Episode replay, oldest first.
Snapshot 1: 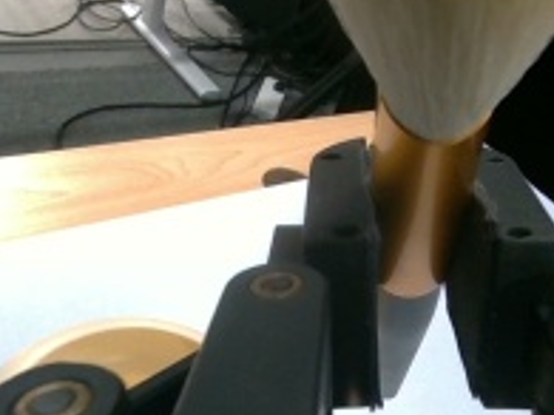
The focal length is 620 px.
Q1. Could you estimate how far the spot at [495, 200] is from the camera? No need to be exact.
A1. About 9 cm

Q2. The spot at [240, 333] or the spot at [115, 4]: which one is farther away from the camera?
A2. The spot at [115, 4]

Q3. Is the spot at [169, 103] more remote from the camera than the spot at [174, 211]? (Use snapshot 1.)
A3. Yep

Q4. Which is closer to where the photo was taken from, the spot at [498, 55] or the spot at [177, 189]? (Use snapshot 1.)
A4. The spot at [498, 55]

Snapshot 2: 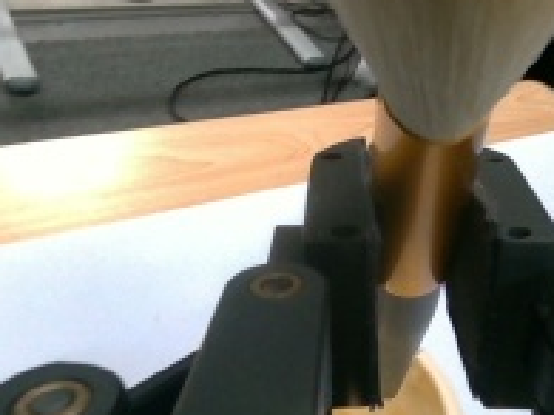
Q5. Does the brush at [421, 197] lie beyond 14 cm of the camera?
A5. Nope

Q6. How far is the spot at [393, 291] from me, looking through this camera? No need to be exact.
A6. About 11 cm

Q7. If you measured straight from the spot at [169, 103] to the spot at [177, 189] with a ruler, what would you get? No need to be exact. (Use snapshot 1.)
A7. About 132 cm

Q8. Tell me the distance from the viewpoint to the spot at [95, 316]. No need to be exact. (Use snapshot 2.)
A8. About 32 cm

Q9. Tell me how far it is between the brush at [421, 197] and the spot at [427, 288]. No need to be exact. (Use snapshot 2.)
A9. About 2 cm

